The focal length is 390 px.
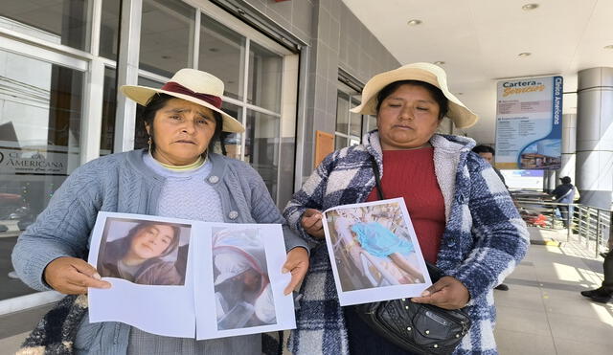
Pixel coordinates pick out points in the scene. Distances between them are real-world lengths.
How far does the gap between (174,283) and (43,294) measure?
8.21 feet

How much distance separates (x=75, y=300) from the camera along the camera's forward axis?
102cm

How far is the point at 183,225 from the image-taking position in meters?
1.03

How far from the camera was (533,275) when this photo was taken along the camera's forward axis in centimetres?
556

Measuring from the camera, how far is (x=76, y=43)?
302 centimetres

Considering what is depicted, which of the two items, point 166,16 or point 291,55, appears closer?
point 166,16

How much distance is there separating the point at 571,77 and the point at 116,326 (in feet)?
36.3

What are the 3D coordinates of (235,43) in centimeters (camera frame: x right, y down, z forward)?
(-81, -152, 438)

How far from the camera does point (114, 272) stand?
0.92m

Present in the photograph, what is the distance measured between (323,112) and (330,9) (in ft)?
4.66

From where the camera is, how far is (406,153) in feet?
4.33

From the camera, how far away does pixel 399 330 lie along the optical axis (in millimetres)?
1007

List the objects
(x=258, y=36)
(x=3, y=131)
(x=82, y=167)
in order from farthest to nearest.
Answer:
(x=258, y=36) > (x=3, y=131) > (x=82, y=167)

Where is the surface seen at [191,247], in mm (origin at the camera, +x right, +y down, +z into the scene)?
(-300, 182, 1007)

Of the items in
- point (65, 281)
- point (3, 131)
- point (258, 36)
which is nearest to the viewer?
point (65, 281)

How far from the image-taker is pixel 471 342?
1.13m

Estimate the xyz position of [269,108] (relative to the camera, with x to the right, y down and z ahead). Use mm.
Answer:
(-477, -891, 5004)

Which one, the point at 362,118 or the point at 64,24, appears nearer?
the point at 64,24

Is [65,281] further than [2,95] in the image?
No

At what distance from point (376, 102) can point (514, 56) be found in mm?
7778

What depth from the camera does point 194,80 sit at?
118 cm

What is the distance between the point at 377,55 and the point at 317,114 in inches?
118

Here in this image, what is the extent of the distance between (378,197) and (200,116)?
0.61 metres
